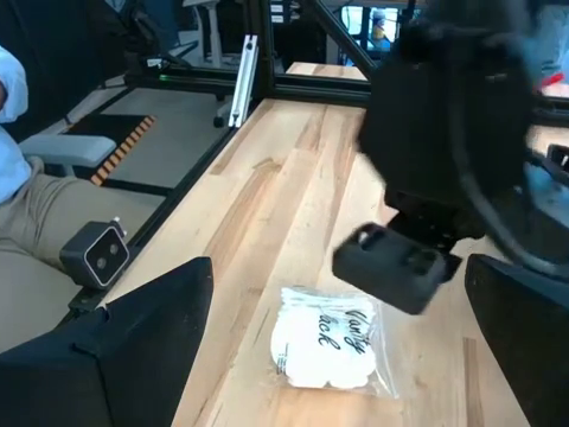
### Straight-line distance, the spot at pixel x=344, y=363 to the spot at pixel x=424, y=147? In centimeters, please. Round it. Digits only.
20

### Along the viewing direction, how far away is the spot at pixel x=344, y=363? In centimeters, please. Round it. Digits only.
28

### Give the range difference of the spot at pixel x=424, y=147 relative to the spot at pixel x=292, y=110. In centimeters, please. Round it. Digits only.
-51

